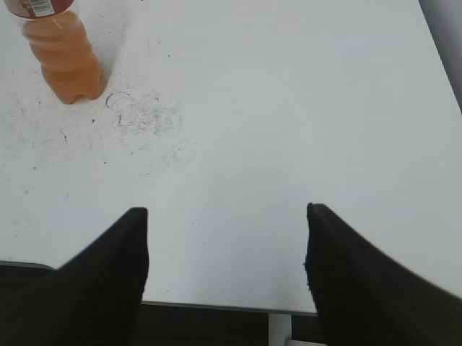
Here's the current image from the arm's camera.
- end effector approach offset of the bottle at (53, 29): 23.8 cm
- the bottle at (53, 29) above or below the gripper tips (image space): Above
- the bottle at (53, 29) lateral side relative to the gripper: Left
